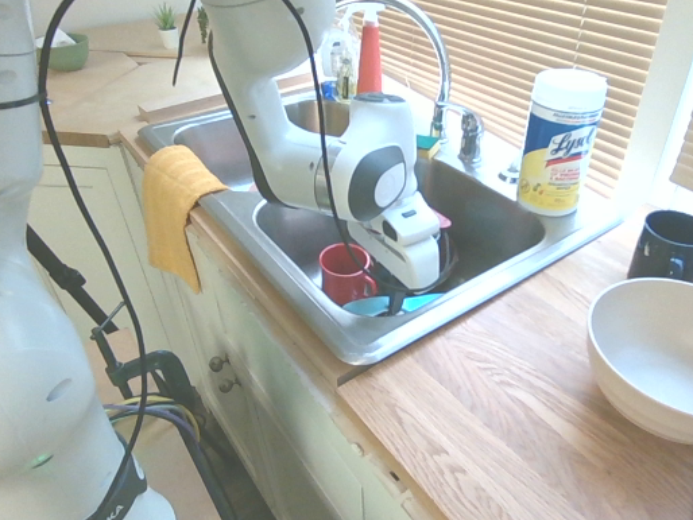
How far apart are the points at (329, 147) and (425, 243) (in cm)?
18.4
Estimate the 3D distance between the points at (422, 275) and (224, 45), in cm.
37.4
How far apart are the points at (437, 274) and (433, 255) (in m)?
0.031
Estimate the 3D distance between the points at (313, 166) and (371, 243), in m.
0.215
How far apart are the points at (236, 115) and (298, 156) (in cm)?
8.2
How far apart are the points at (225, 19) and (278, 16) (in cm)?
4.5
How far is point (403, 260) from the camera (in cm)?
72.7
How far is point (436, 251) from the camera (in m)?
0.709
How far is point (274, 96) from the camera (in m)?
0.591
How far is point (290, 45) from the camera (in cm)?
44.2
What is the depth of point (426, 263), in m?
0.706
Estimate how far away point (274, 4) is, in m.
0.412
